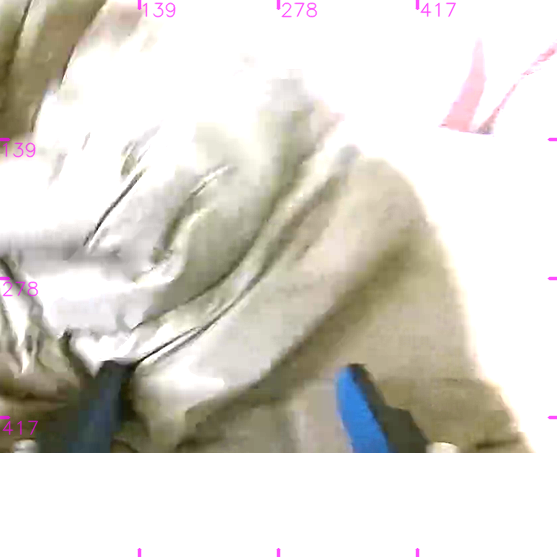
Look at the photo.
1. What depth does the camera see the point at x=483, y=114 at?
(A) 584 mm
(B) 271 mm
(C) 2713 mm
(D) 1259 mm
A
